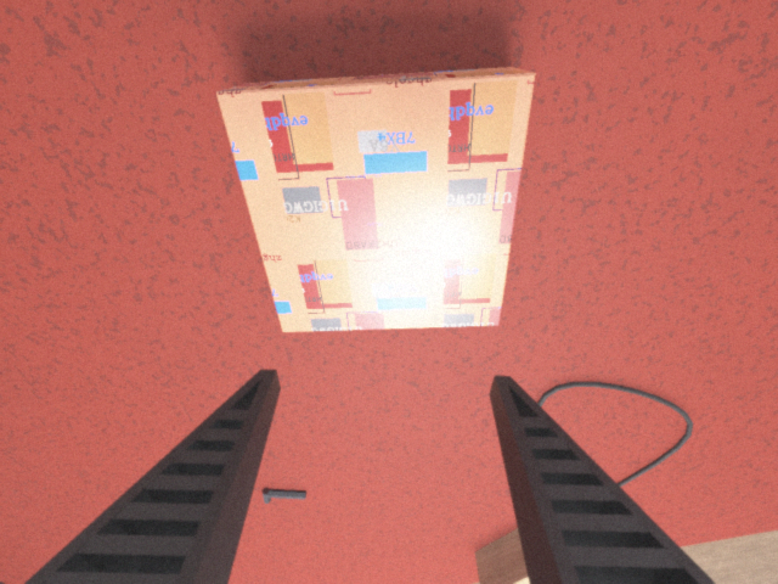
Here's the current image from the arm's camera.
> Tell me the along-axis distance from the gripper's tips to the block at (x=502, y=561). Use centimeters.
9.2 cm.
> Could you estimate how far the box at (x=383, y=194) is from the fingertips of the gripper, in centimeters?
9.4 cm.
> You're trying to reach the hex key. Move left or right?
Left.
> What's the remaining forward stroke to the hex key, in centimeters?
11.3 cm.
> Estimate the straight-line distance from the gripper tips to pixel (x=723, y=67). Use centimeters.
20.6 cm.
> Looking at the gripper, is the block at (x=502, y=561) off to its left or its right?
Right.
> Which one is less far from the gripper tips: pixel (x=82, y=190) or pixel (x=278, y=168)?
Pixel (x=278, y=168).
